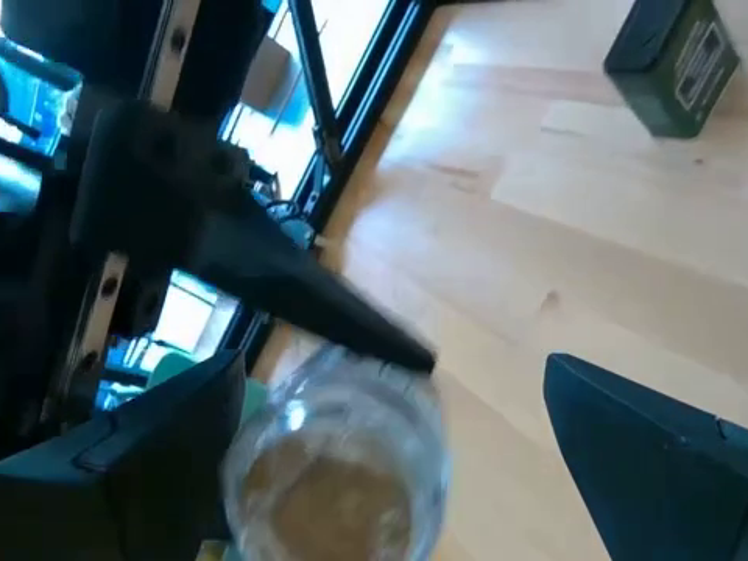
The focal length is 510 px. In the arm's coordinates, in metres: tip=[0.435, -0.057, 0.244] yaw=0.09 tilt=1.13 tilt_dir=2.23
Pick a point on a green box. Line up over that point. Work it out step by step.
Green box: pixel (672, 63)
Where the gripper would land: (392, 373)
Error right in the image ≈ 0.056 m
Error up in the image ≈ 0.205 m
Image right, in the arm's axes = (cos(yaw), sin(yaw)) = (cos(0.09), sin(0.09)) = (0.996, 0.090)
Image up, in the arm's axes = (-sin(yaw), cos(yaw)) = (-0.090, 0.996)
Move = error right × image right + error up × image up = 0.056 × (0.996, 0.090) + 0.205 × (-0.090, 0.996) = (0.037, 0.209) m
Target = tip + move = (0.435, -0.057) + (0.037, 0.209) = (0.472, 0.152) m
Distance to move = √(0.037² + 0.209²) = 0.212 m
Lined up already (within 0.02 m)? 0.212 ≥ 0.02, so no
